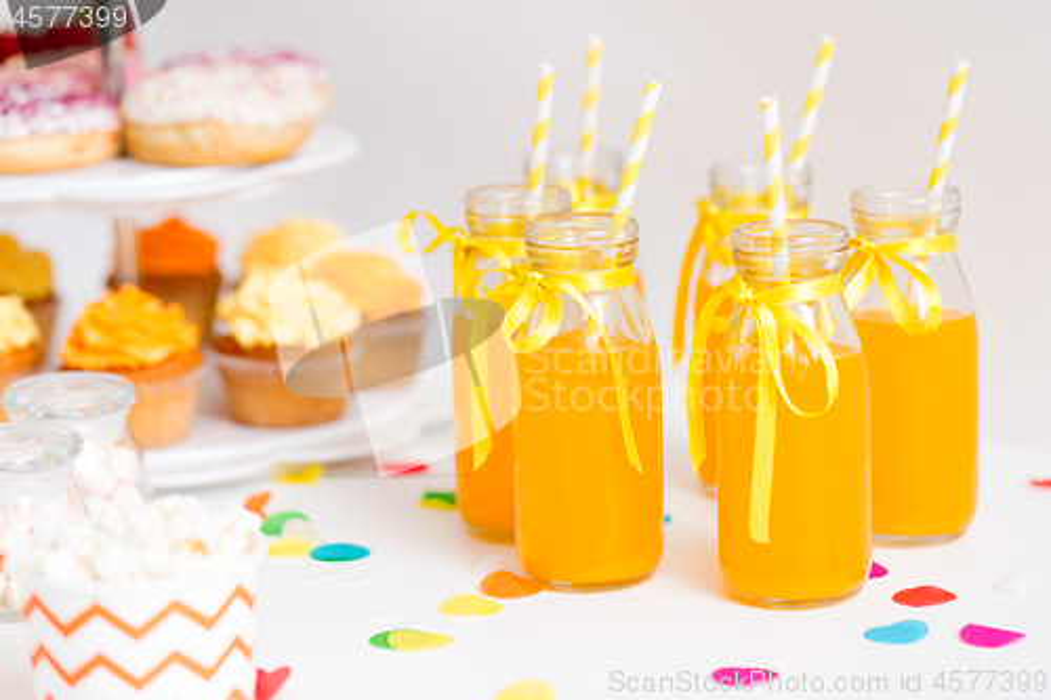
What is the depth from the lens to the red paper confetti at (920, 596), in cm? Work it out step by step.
Edge pixels: (893, 600), (951, 592)
Real size parallel to the image plane ≈ 2.2 cm
Size in pixels = √((951 - 893)² + (600 - 592)²) = 59 px
Focal length ≈ 2280 px
Distance from the camera = focal length · real size / size in pixels = 2280 · 2.2 / 59 = 85.0 cm
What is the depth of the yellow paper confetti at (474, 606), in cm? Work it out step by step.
Edge pixels: (438, 608), (502, 608)
Real size parallel to the image plane ≈ 2.4 cm
Size in pixels = 502 - 438 = 64 px
Distance from the camera = focal length · real size / size in pixels = 2280 · 2.4 / 64 = 85.5 cm
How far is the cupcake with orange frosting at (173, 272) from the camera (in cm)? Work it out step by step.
Edge pixels: (192, 226), (202, 340)
Real size parallel to the image plane ≈ 6.1 cm
Size in pixels = √((202 - 192)² + (340 - 226)²) = 114 px
Distance from the camera = focal length · real size / size in pixels = 2280 · 6.1 / 114 = 122.0 cm
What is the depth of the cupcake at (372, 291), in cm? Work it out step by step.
Edge pixels: (310, 269), (420, 305)
Real size parallel to the image plane ≈ 5.7 cm
Size in pixels = √((420 - 310)² + (305 - 269)²) = 116 px
Distance from the camera = focal length · real size / size in pixels = 2280 · 5.7 / 116 = 112.0 cm
